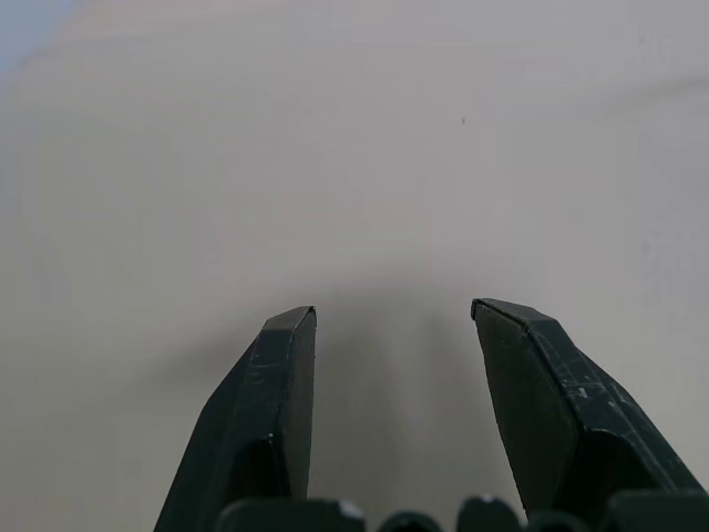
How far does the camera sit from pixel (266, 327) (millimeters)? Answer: 81
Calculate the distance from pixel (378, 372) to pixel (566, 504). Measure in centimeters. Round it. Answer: 5
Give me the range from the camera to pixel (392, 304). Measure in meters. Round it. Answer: 0.12
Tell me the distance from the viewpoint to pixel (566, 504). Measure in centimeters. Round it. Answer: 6
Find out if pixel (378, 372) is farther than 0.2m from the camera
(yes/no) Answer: No.
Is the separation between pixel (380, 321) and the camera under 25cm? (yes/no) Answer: Yes.
